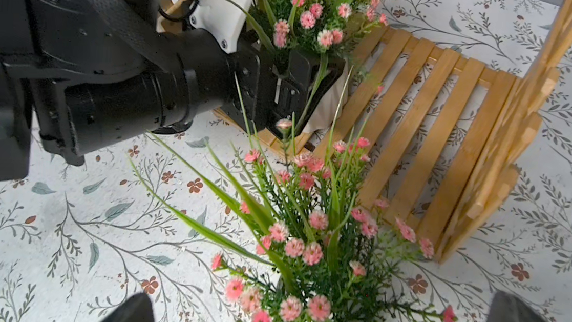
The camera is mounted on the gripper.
Measured sideways from the fingers, the position of the wooden rack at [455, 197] is 4.7 inches to the right.
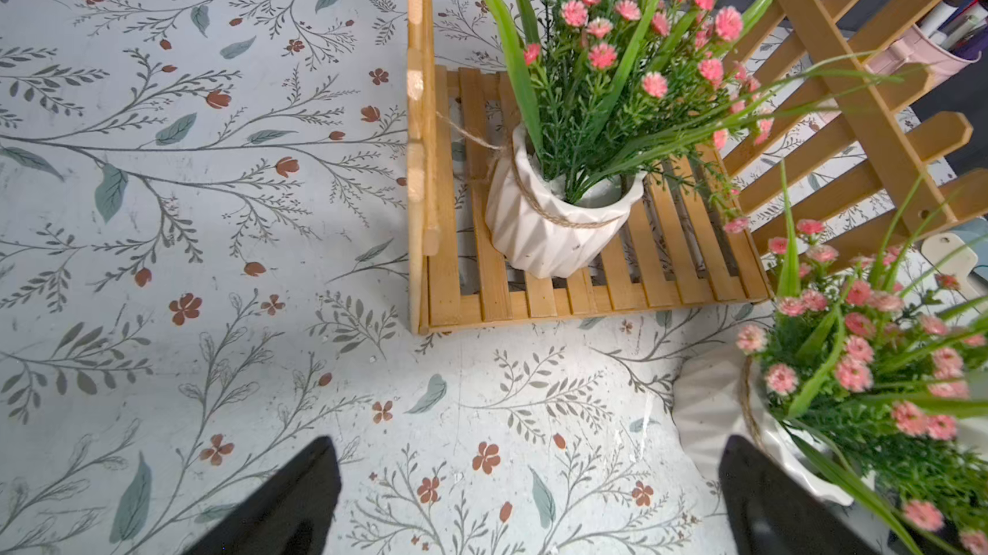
Measured sideways from the fingers, the position of the ribbed white pot at [545, 247] is 0.5 inches to the right.
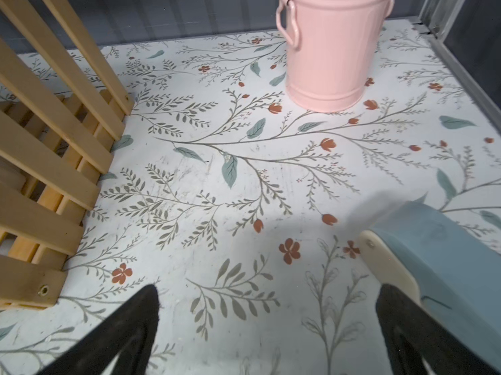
Measured sideways from the fingers, the position of the wooden rack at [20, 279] is 6.3 inches to the left.
